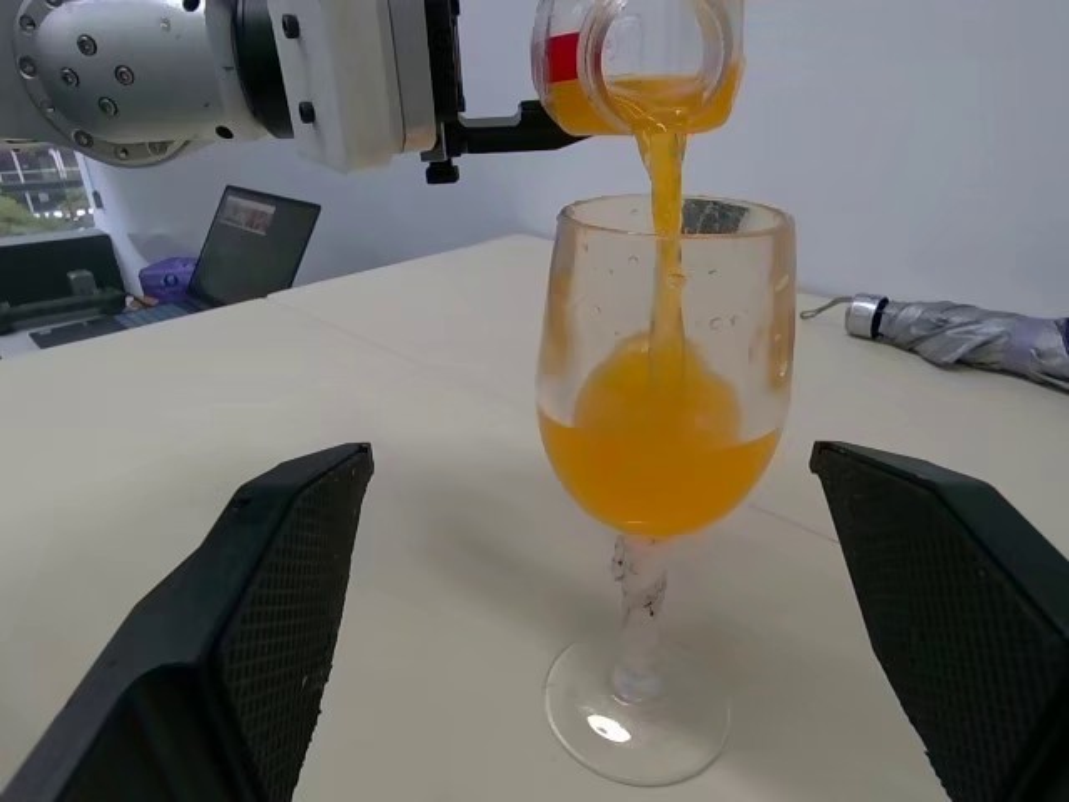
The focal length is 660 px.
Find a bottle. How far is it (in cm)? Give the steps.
Position in the image: (618, 65)
Edge pixels: (533, 67), (742, 67)
Span in pixels = 742 - 533 = 209 px
True span ≈ 5.3 cm
Depth = focal length × true span / span in pixels = 660 × 5.3 / 209 = 16.7 cm
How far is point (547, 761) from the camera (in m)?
0.213
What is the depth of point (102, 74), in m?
0.207
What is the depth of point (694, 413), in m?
0.160
